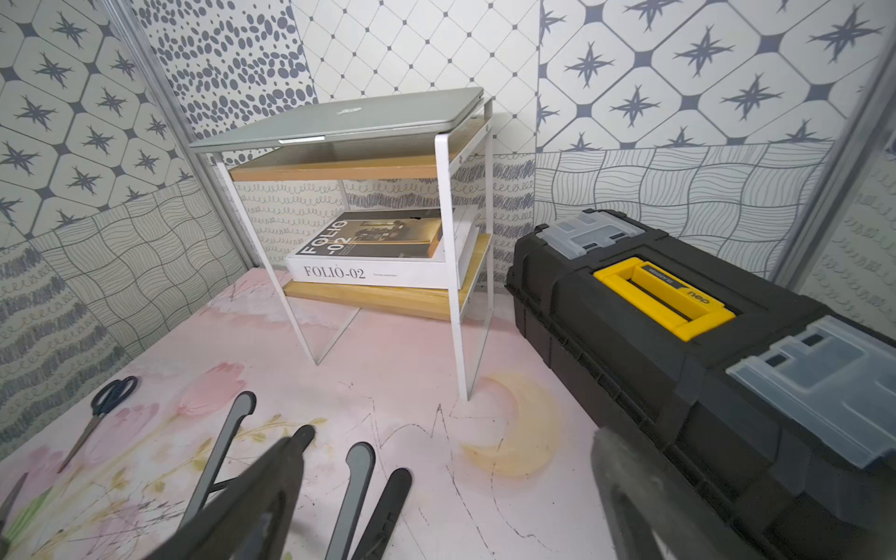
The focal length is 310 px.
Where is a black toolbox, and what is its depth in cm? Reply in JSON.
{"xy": [801, 502], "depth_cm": 20.7}
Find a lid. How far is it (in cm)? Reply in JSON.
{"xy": [592, 230], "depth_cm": 46.6}
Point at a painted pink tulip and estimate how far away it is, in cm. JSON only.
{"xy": [213, 391], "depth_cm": 56.0}
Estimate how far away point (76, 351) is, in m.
0.614
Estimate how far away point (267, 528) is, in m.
0.082
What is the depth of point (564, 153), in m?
0.525
